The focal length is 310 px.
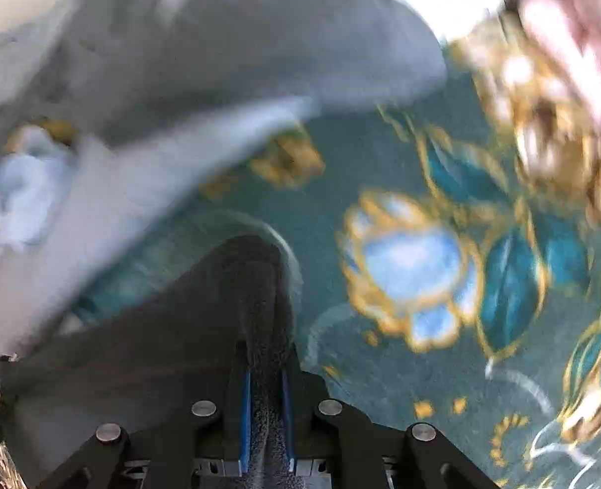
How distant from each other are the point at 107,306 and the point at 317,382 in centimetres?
20.2

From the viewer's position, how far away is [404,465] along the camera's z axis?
0.057 meters

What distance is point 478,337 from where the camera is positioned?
0.396 ft

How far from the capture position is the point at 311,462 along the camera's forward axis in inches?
2.35

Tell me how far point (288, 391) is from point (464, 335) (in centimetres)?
8.9

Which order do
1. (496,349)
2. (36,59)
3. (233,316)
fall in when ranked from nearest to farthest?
1. (496,349)
2. (233,316)
3. (36,59)

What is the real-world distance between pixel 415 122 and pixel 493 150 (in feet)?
0.148

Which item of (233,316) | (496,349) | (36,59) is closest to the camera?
(496,349)

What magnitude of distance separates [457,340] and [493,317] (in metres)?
0.021

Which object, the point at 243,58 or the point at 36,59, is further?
the point at 36,59

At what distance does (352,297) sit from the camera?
0.146m

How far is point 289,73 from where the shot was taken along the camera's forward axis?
143mm

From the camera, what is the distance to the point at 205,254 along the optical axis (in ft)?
0.597

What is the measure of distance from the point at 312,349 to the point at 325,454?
3.39 inches

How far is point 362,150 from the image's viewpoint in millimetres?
156

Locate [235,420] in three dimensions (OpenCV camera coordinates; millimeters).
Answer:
(-16, 45, 68)

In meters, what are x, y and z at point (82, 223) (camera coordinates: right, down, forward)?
(-0.178, -0.021, 0.206)

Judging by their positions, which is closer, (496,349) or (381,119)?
(496,349)

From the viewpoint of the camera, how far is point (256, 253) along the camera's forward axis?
0.166 metres

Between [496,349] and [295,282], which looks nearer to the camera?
[496,349]

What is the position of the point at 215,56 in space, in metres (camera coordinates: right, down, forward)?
(-0.041, -0.100, 0.134)

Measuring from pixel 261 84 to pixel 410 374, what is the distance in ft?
0.537

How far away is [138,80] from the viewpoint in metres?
0.150
